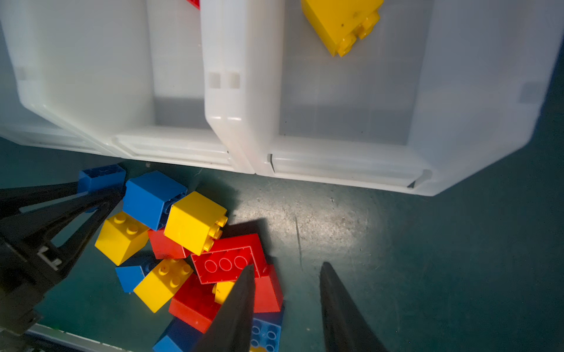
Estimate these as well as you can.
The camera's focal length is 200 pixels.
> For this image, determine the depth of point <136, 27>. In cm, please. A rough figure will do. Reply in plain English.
16 cm.
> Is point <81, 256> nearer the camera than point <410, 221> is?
no
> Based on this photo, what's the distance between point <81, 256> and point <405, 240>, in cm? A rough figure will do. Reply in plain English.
Looks like 38 cm.
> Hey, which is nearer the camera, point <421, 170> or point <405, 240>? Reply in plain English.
I'd say point <421, 170>.
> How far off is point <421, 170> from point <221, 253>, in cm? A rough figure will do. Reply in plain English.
Approximately 17 cm.
